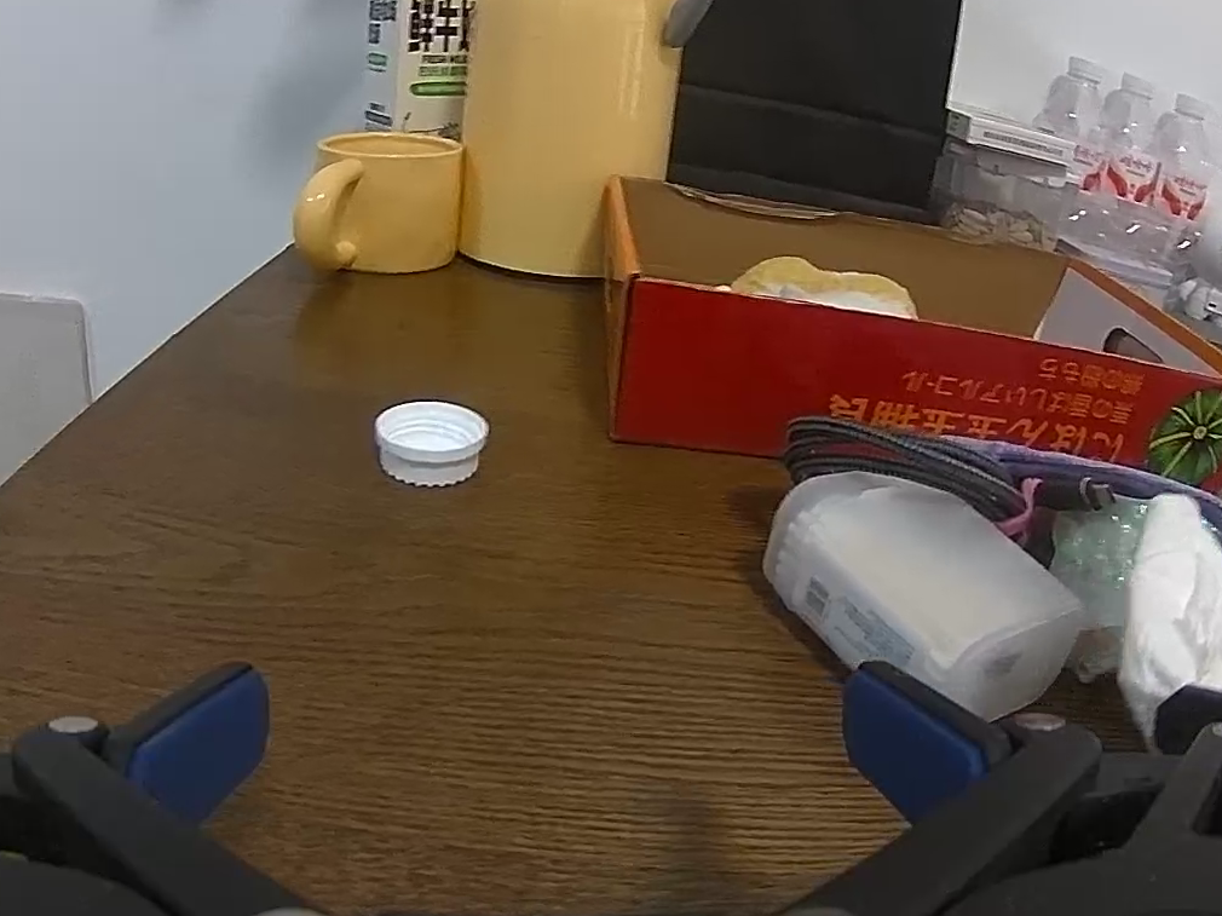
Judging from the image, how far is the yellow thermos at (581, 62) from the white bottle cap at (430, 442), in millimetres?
~301mm

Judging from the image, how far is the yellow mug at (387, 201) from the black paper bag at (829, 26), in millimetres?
~367mm

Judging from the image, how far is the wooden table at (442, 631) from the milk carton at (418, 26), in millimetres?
~477mm

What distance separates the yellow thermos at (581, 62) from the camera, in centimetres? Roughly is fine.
~51cm

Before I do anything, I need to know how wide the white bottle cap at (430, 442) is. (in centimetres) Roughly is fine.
~4cm

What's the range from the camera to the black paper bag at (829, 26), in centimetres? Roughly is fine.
~62cm

